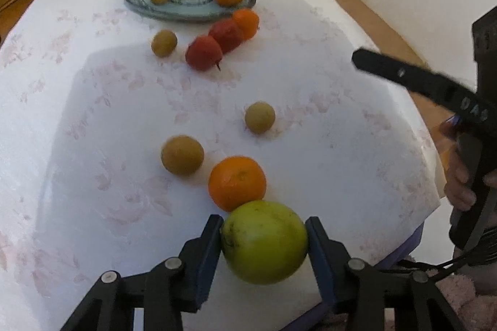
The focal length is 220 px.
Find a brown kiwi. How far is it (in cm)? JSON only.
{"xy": [181, 152], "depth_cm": 12.4}
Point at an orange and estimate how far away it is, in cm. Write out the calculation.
Position in the image: (236, 180)
Edges: (209, 192), (262, 171)
Size in pixels = √((262 - 209)² + (192 - 171)²) = 57 px
Actual size ≈ 3.3 cm
Depth = focal length · actual size / size in pixels = 220 · 3.3 / 57 = 12.7 cm
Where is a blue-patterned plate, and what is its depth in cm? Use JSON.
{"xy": [194, 3], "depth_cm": 21.0}
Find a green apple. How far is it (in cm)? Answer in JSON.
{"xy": [264, 237], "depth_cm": 9.2}
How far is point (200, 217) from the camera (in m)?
0.134
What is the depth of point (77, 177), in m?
0.110
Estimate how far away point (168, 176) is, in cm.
13.6
